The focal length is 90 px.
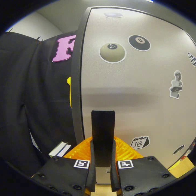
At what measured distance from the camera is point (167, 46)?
0.374 ft

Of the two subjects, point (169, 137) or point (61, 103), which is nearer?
point (169, 137)

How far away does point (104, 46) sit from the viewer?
0.14 meters

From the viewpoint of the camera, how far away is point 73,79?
0.14m

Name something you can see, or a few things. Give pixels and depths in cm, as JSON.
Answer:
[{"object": "shoe cabinet door", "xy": [144, 103], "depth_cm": 13.7}]

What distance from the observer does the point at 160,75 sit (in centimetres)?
12.6

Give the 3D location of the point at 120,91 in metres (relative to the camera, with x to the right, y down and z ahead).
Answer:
(0.036, -0.011, 0.140)

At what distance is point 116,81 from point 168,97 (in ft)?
0.35

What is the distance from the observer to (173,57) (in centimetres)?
11.6

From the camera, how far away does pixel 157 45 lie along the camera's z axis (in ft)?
0.39

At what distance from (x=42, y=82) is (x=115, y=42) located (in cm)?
73.2

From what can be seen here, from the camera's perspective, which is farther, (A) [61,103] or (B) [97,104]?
(A) [61,103]

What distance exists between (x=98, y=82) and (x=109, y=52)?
0.206ft

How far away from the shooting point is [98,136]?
0.360ft

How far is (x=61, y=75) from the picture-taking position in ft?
2.07

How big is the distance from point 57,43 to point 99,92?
34.86 inches

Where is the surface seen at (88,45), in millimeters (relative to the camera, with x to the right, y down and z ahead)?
(-19, -112, 138)
